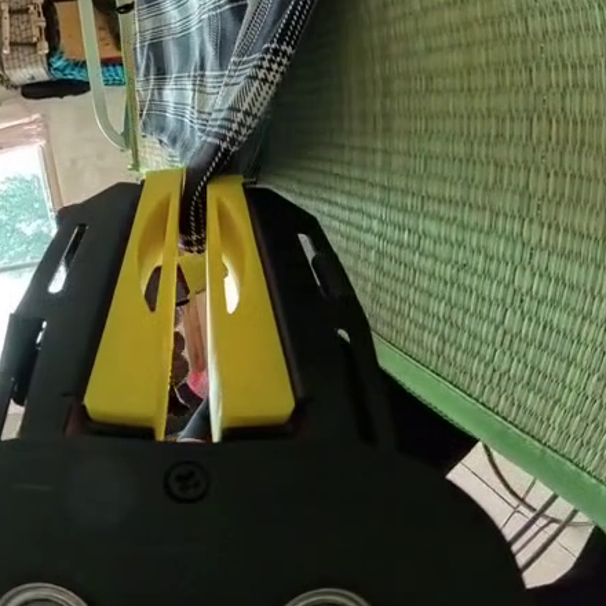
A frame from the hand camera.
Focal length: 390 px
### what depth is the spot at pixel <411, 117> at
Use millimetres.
~137 millimetres

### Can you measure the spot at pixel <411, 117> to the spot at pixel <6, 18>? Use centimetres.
~222 centimetres

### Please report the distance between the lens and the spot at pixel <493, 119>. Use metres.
~0.11 metres

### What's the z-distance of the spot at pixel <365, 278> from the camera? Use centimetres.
~19 centimetres

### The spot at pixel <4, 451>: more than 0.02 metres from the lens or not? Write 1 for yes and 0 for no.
1

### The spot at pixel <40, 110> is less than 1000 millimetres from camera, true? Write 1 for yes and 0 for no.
0

